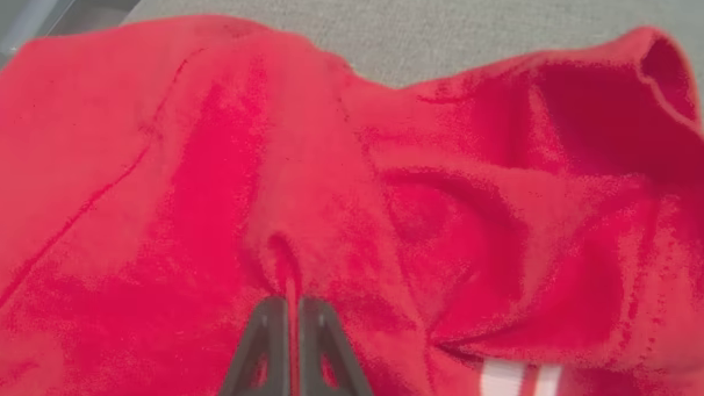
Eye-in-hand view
distance camera to the point at column 116, row 300 (m): 0.12
the point at column 380, row 58 vs the point at column 188, row 272 nearer: point at column 188, row 272
the point at column 50, row 142 camera range (m): 0.14
sensor-to-point at column 408, row 20 distance (m): 0.27
the point at column 188, row 272 / the point at column 50, row 142 distance (m): 0.05
distance the point at column 116, row 300 to the point at column 380, row 58 (m): 0.16
